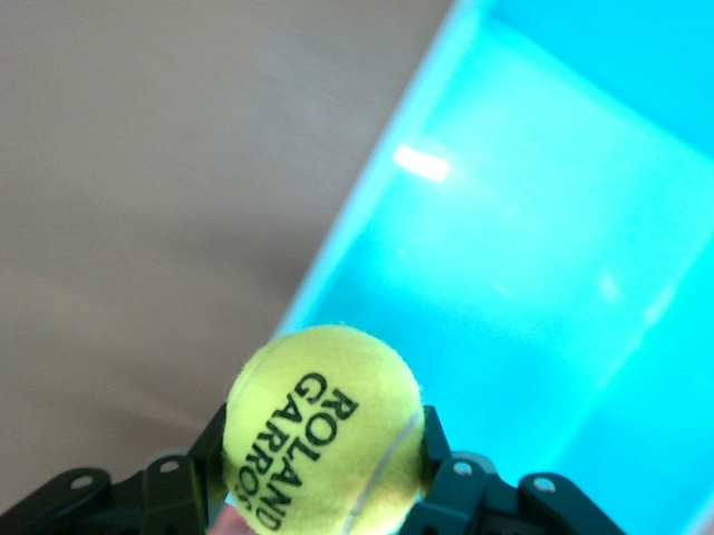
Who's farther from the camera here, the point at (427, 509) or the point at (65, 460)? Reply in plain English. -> When the point at (427, 509) and the point at (65, 460) are compared by camera distance, the farther is the point at (65, 460).
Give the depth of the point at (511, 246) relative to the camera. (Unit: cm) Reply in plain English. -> The scene depth at the point at (511, 246) is 29.8 cm.
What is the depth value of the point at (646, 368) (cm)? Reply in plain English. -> As far as I can tell, the point at (646, 368) is 29.3 cm from the camera.
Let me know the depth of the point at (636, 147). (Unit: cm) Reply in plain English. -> The depth of the point at (636, 147) is 28.8 cm.
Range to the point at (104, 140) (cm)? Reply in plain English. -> In this image, the depth of the point at (104, 140) is roughly 28.0 cm.
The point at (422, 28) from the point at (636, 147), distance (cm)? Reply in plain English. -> The straight-line distance between the point at (422, 28) and the point at (636, 147) is 16.4 cm.
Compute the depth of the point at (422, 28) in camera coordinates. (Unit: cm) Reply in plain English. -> The distance from the camera to the point at (422, 28) is 27.3 cm.
